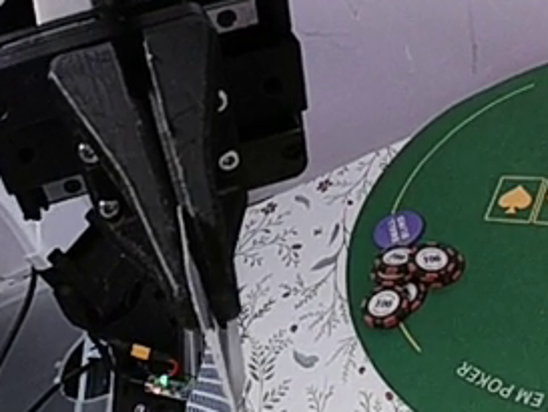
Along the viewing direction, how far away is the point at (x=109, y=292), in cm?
~55.2 centimeters.
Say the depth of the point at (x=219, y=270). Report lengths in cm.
~14.9 centimeters.
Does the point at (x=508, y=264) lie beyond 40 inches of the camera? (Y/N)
N.
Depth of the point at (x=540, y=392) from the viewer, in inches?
~17.2 inches.
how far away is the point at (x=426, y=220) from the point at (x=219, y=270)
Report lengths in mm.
~491 millimeters.
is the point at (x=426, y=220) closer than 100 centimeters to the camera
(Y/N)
Y.
